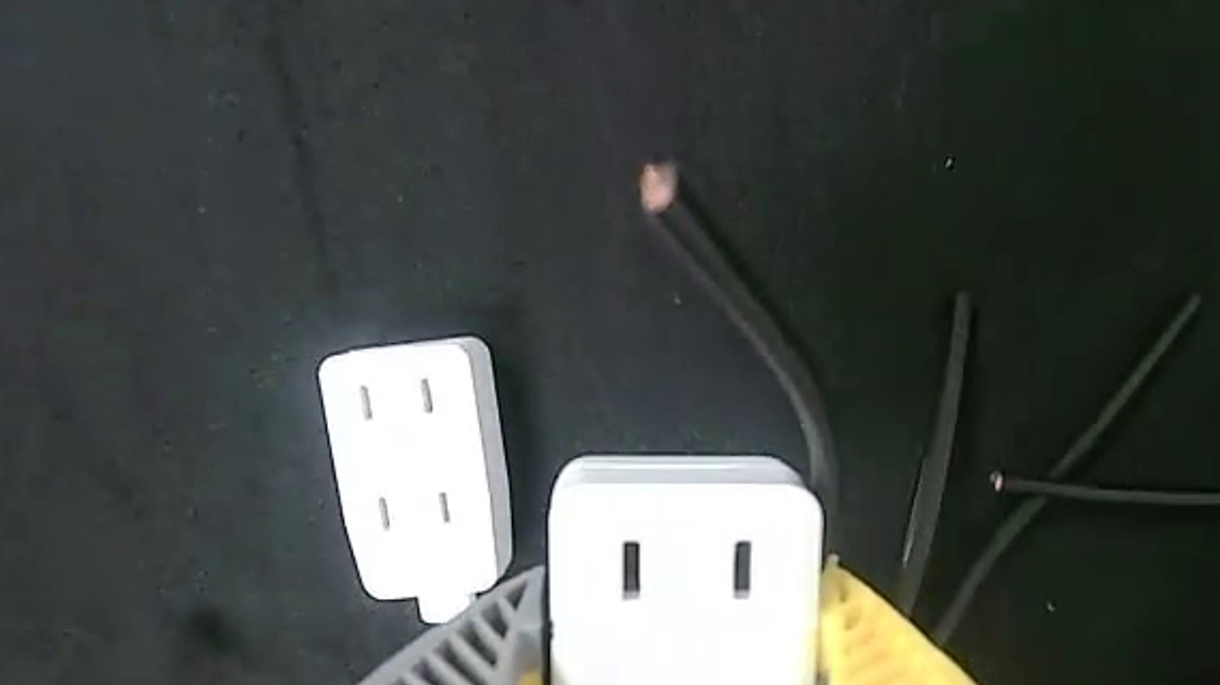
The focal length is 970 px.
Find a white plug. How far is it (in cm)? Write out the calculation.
Location: (412, 416)
Opposite edges: (338, 494), (505, 470)
Apparent size = √((505 − 338)² + (494 − 470)²) = 169 px
Physical size ≈ 3.2 cm
Depth = focal length × physical size / apparent size = 970 × 3.2 / 169 = 18.4 cm
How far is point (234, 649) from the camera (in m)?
0.210
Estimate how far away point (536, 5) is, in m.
0.182
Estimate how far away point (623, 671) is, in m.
0.120
